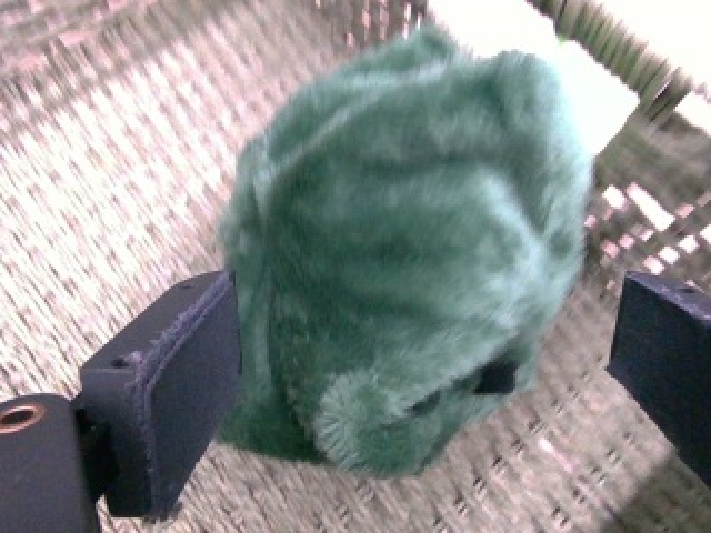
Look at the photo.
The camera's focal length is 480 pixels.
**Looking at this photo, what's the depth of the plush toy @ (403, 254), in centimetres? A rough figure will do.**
~12 cm

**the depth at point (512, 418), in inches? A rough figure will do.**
~8 in

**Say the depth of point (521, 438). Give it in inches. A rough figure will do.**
~8 in

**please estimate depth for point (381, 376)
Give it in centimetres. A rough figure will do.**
~12 cm

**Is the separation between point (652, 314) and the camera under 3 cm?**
no

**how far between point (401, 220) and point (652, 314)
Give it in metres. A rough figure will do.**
~0.06 m

